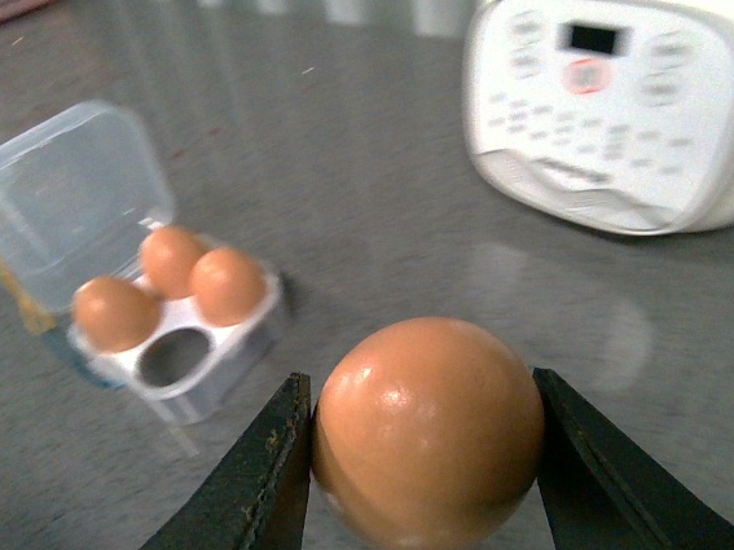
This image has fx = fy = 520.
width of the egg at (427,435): 1.6 inches
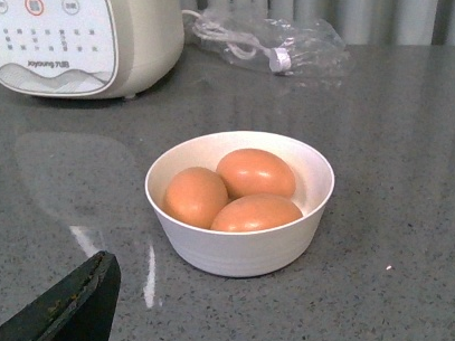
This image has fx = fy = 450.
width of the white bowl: 4.2 inches
